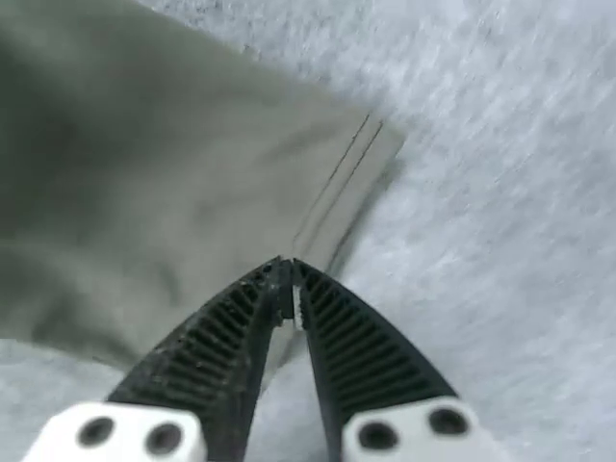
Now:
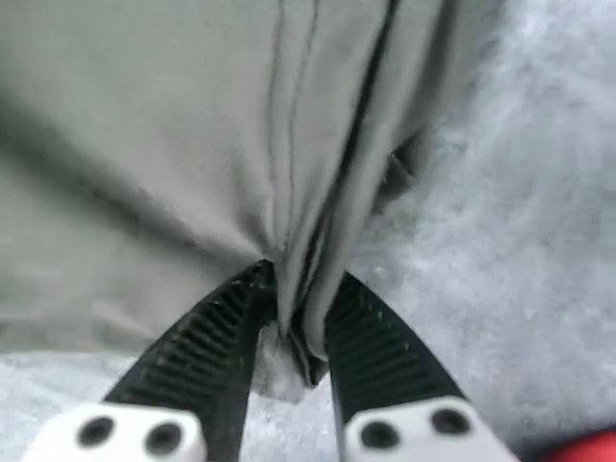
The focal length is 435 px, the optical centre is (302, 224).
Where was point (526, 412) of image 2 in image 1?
hidden
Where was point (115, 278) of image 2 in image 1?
[109, 299]
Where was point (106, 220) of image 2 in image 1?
[122, 258]
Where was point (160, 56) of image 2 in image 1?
[204, 177]
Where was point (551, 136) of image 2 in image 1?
[382, 262]
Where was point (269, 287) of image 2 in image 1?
moved
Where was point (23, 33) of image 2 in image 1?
[129, 144]
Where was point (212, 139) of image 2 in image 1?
[215, 224]
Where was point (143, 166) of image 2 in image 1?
[166, 230]
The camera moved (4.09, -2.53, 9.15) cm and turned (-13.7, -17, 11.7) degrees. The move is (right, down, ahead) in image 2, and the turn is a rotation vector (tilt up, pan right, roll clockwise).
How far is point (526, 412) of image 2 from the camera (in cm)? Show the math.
Same point in image 1: hidden, so can't triangulate
Depth ≈ 16.5 cm
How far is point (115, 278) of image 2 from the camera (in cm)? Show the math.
Same point in image 1: (109, 299)
Lens distortion: small
With the camera's turn undone = (109, 299) rotated by (13.7, 17, -11.7) degrees = (258, 214)
Shift in x = 258 - 115 = 143 px
Pixels from centre = 258 - 302 = -44 px
Depth = (focal length × move right - pixels from centre × move ahead) / shift = (435 × 4.09 - (-44) × 9.15) / 143 = (1779.15 - (-402.6)) / 143 = 2181.75 / 143 = 15.3 cm
